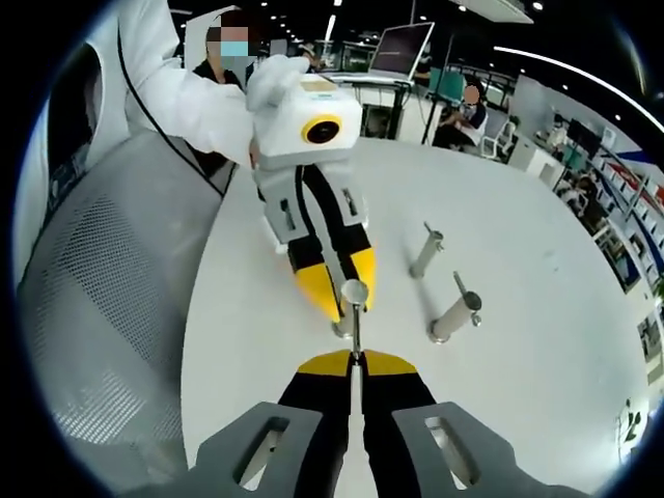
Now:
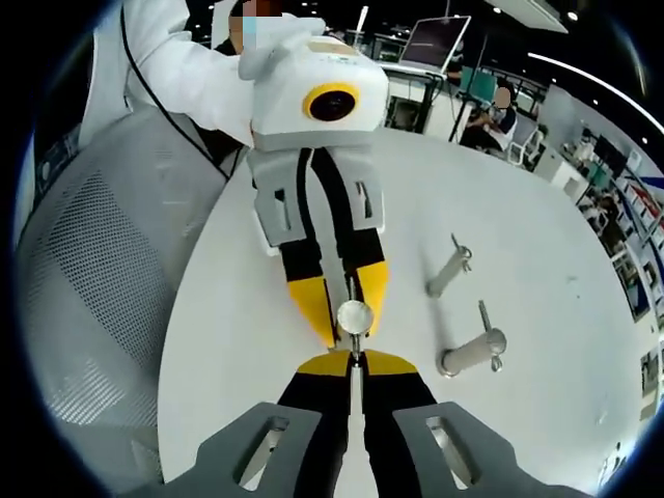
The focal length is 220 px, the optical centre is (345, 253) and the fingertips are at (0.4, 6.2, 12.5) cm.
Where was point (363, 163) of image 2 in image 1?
[347, 173]
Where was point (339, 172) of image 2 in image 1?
[328, 182]
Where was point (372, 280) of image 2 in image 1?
[364, 263]
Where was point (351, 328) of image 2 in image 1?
[352, 300]
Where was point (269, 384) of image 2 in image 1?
[282, 368]
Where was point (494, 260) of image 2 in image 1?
[469, 243]
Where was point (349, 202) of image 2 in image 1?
[338, 205]
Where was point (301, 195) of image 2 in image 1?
[300, 202]
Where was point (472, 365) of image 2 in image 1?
[458, 328]
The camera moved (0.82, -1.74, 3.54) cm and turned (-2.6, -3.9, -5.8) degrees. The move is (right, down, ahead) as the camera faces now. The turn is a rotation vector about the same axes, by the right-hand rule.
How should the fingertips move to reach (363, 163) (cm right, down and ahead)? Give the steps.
Match in image 1: (347, 173)
Lens distortion: small
Corrected for the turn = (347, 173) rotated by (2.6, 3.9, 5.8) degrees = (371, 163)
Disparity in x = 371 - 363 = 8 px, too small to triangulate
Depth ≈ 13.9 cm
Right of the camera ≈ 1.2 cm
Down from the camera ≈ -6.1 cm
Offset = (right, down, depth) - fingertips = (1.2, -6.1, 13.9) - (0.4, 6.2, 12.5) = (0.8, -12.3, 1.4) cm
Would the fingertips close on that exact spot? no
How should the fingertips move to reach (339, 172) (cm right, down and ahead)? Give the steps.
Match in image 1: (328, 182)
Lens distortion: small
Corrected for the turn = (328, 182) rotated by (2.6, 3.9, 5.8) degrees = (351, 170)
Disparity in x = 351 - 339 = 12 px
Pixels from centre = 351 - 345 = 6 px
Depth = (focal length * move right - pixels from centre * move ahead) / disparity = (220 * 0.82 - 6 * 3.54) / 12 = (180.4 - 21.24) / 12 = 159.16 / 12 = 13.3 cm
Right of the camera ≈ -0.4 cm
Down from the camera ≈ -5.1 cm
Offset = (right, down, depth) - fingertips = (-0.4, -5.1, 13.3) - (0.4, 6.2, 12.5) = (-0.8, -11.3, 0.8) cm
Would the fingertips close on that exact spot? no
